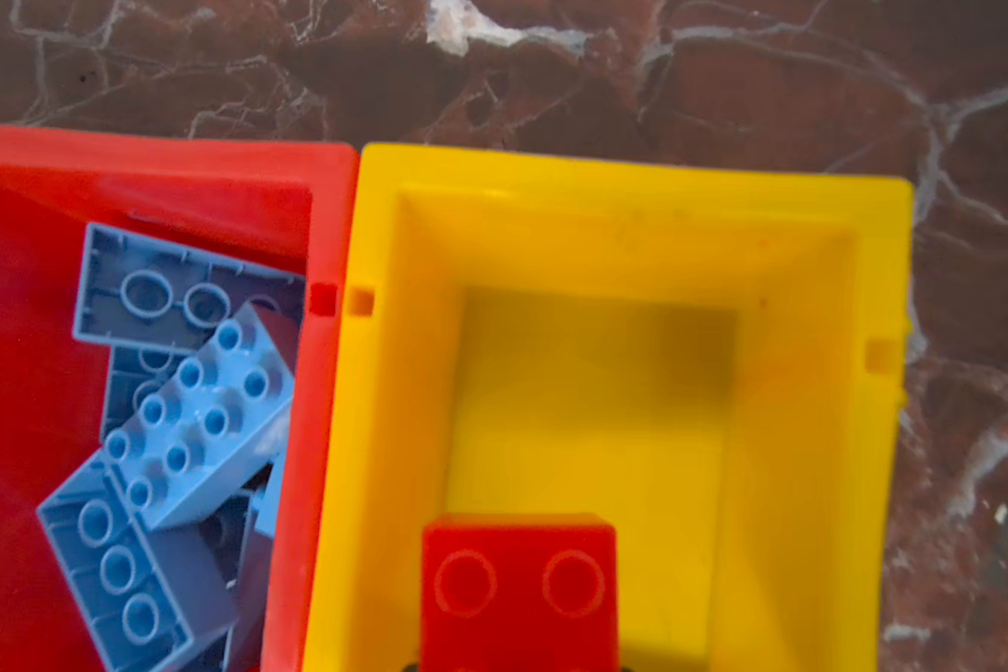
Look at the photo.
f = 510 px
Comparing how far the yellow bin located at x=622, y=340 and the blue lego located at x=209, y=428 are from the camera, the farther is the yellow bin.
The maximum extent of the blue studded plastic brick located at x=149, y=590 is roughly 6.7 centimetres.
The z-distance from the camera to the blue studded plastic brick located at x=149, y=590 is 15.4 centimetres.
